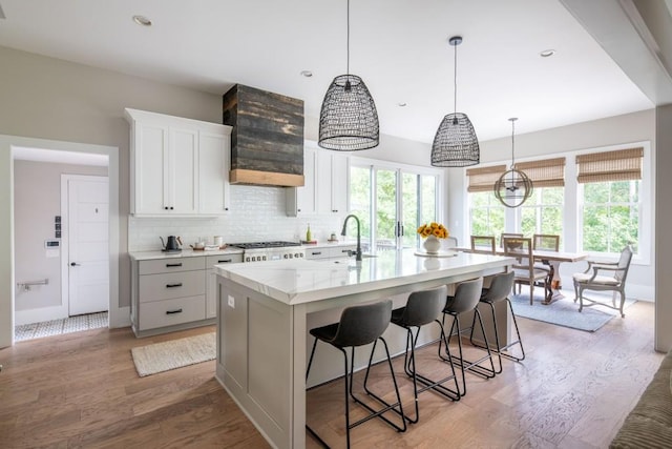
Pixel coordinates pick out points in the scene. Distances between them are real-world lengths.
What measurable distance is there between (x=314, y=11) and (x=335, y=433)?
10.3 feet

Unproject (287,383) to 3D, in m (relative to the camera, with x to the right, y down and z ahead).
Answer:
(-0.26, 0.86, 1.83)

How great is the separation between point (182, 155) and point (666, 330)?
18.0 feet

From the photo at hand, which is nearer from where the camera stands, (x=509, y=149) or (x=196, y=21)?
(x=196, y=21)

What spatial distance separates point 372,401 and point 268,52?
3388 millimetres

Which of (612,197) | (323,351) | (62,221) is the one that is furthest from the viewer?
(612,197)

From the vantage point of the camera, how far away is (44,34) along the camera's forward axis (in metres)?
3.15

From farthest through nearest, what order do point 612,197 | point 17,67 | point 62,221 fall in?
point 612,197, point 62,221, point 17,67

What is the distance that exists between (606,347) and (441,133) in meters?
2.78

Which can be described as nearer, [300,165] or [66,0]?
[66,0]

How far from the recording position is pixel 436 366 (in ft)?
9.82

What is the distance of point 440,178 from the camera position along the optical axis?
7.93m

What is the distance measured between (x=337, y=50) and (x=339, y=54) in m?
0.07

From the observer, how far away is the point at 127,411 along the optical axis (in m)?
2.31

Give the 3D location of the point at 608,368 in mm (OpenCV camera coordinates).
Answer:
(2411, 1273, 2982)

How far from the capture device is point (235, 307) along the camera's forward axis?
2383 mm

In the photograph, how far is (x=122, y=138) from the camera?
4.00m

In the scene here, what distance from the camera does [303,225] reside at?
5523 mm

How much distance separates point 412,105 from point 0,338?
18.7 feet

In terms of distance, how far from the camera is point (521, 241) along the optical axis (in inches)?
208

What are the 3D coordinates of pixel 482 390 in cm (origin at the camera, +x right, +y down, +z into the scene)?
(113, 128, 260)

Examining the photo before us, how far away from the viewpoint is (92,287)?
15.8 ft

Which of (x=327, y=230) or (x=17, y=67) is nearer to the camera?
(x=17, y=67)
